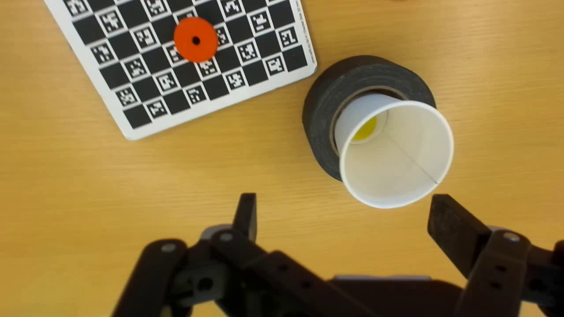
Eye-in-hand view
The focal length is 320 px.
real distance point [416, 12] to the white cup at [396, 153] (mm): 133
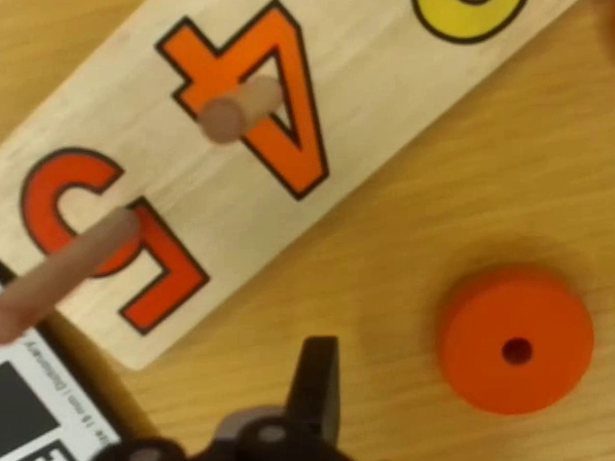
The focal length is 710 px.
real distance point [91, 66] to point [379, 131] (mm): 57
